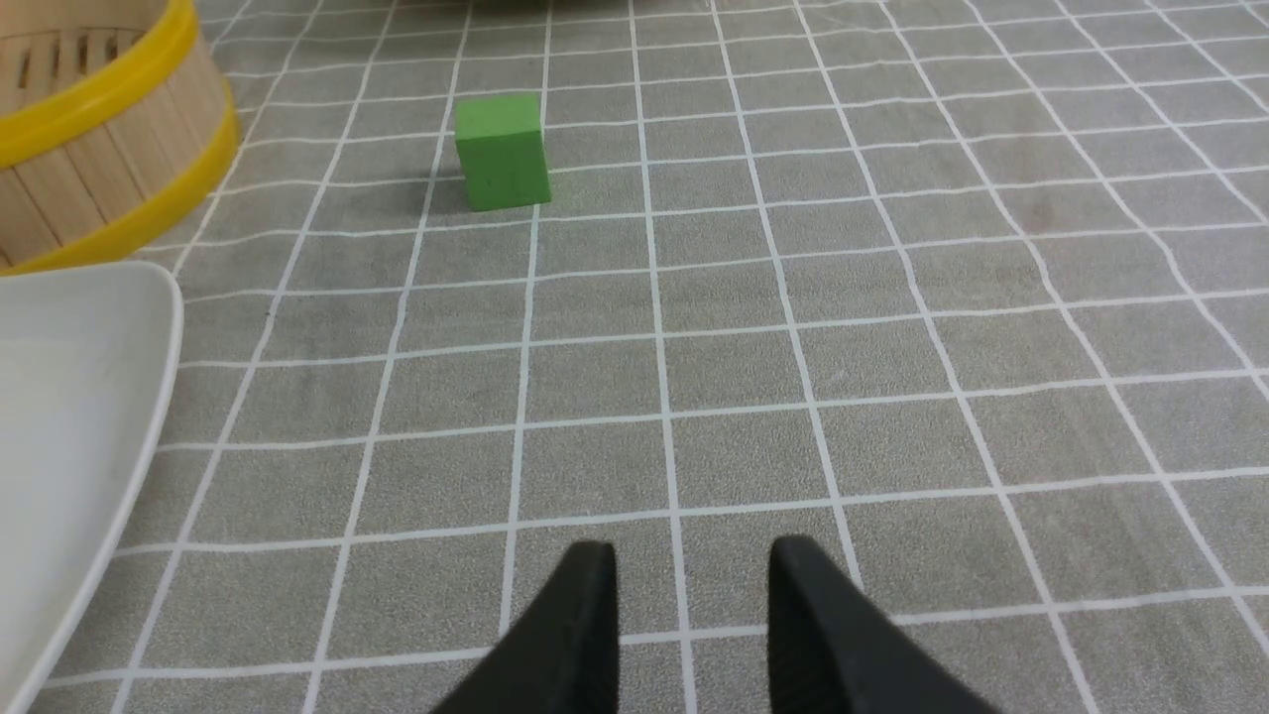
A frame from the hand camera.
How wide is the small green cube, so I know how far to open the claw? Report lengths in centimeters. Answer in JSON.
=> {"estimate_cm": 3.3}
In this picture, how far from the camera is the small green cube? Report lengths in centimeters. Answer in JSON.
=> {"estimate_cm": 35.3}
